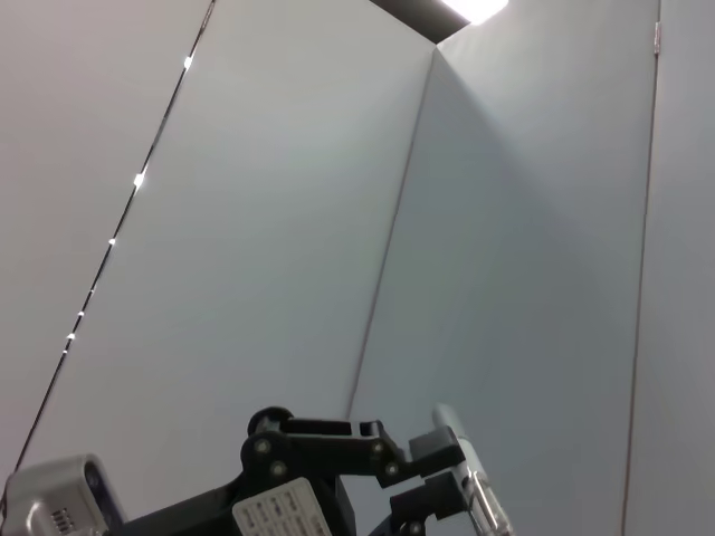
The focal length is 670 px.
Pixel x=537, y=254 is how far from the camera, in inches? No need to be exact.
29 in
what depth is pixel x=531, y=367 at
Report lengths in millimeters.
688 mm
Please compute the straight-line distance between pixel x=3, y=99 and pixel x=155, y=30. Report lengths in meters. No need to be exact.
0.20 m
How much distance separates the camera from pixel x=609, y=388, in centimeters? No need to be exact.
61 cm
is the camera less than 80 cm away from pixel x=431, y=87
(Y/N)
N
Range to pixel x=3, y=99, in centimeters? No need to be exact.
72 cm
